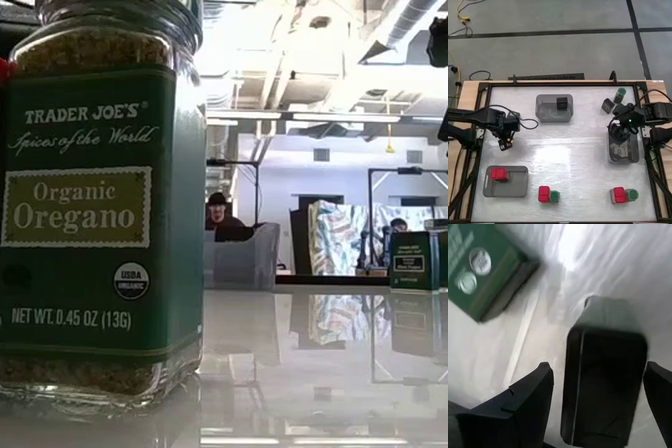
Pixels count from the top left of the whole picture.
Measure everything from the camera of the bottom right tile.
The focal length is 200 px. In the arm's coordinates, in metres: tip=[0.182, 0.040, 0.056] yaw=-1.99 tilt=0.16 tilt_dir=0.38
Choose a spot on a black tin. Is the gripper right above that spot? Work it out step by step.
Black tin: at (605, 379)
Where the gripper would land: (597, 373)
Offset right in the image ≈ 0.004 m
Offset up in the image ≈ 0.005 m (measured in the arm's xy plane; from this camera angle, the point appears below the landing spot)
Image right, in the arm's axes = (cos(yaw), sin(yaw)) = (cos(-1.99), sin(-1.99)) = (-0.407, -0.913)
Image up, in the arm's axes = (-sin(yaw), cos(yaw)) = (0.913, -0.407)
Move = offset right · image right + offset up · image up = 0.004 · (-0.407, -0.913) + 0.005 · (0.913, -0.407) = (0.003, -0.006) m
Target = tip + move = (0.182, 0.040) + (0.003, -0.006) = (0.185, 0.034) m
Distance to move = √(0.003² + (-0.006)²) = 0.007 m
Lined up (within 0.02 m)? 0.007 < 0.02, so yes
